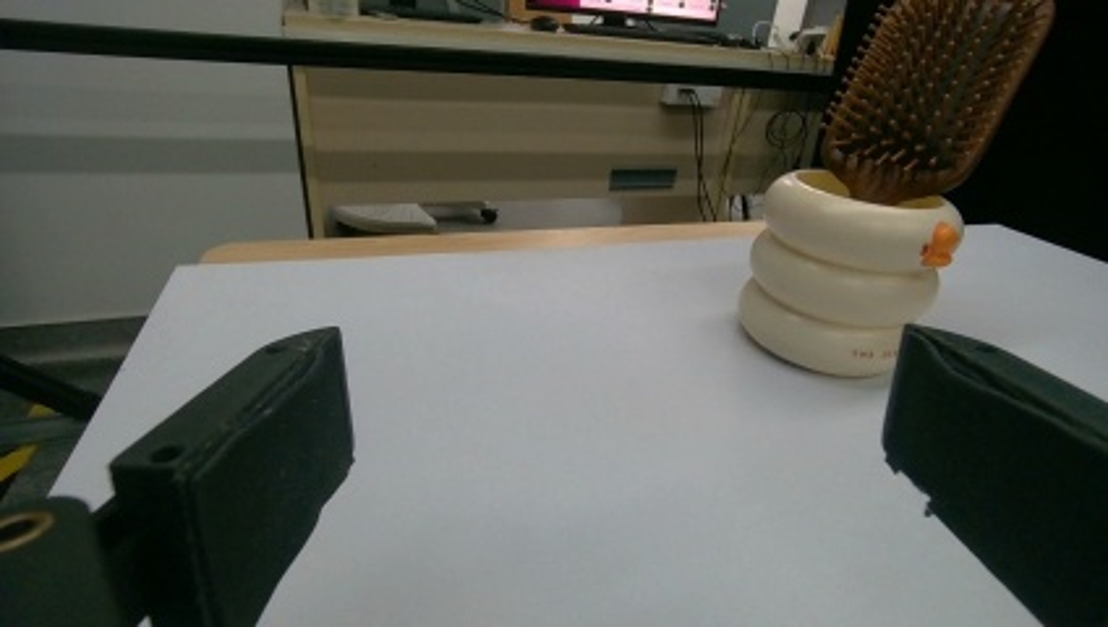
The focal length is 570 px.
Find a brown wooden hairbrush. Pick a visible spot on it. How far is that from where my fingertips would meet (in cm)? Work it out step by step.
Where the fingertips would meet: pixel (603, 351), depth ≈ 11.4 cm
Brown wooden hairbrush: pixel (947, 50), depth ≈ 30.2 cm
Forward = object depth - fingertip depth = 30.2 - 11.4 = 18.8 cm
Right of the fingertips ≈ 20.1 cm
Down from the fingertips ≈ -14.9 cm
Straight-line distance = √(forward² + right² + down²) = √(18.8² + 20.1² + (-14.9)²) = 31.3 cm
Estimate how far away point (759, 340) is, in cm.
33.9
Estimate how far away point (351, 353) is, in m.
0.304
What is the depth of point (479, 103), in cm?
138.0
